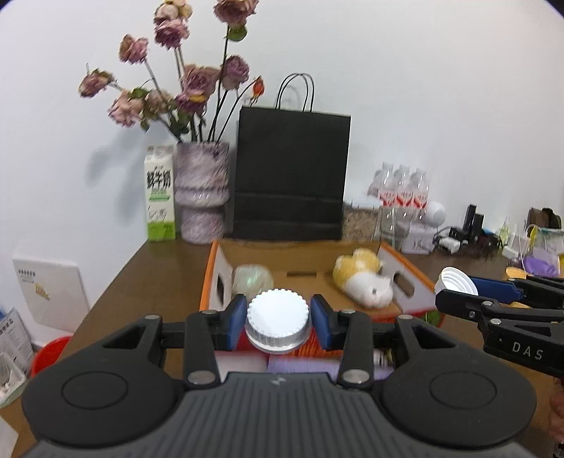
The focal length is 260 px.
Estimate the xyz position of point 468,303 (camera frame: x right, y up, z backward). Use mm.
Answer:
(134, -48, -147)

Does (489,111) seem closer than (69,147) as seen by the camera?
No

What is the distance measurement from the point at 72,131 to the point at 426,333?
3.047 ft

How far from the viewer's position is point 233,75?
437 millimetres

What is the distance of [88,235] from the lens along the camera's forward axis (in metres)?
0.697

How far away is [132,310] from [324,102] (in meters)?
0.657

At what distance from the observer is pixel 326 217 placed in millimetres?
627

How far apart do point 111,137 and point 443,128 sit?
1018 mm

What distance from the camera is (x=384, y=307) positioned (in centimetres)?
40.4

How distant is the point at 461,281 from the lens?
0.181 m

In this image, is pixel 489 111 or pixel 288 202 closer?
pixel 288 202

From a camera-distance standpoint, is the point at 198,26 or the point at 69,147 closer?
the point at 198,26

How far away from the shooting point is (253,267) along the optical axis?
1.330ft

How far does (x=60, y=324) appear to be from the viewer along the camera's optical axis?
792 millimetres

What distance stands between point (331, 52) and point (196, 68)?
397 mm

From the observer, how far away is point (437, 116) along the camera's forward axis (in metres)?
0.664

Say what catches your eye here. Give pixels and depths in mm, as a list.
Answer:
- yellow-and-white plush toy [363,282]: 413 mm
- milk carton [160,201]: 591 mm
- orange-edged cardboard box [211,268]: 368 mm
- white ribbed cap [278,322]: 125 mm
- pale green ball [251,280]: 384 mm
- black paper bag [291,176]: 591 mm

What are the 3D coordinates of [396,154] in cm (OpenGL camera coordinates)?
(34.6, 24.2, -70.1)
